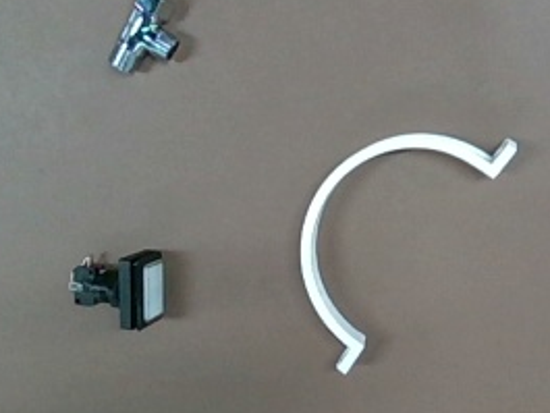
If I'm looking through this camera, how far away is point 167,393? Answer: 61.3 centimetres
Guess how far point 281,405 is from the lens. Answer: 59.8 centimetres
Range to point 364,331? Answer: 57.7 centimetres
Between point 393,71 and point 167,393, how far is it? Answer: 28.6 centimetres
How far back from the lens is point 393,71? Answer: 54.5 centimetres
Give me the depth of point 200,362. Answer: 60.4 centimetres
Give the depth of point 372,245 relative to the camera. Answer: 56.7 centimetres
What's the depth of point 387,362 in this frame? Answer: 57.8 centimetres
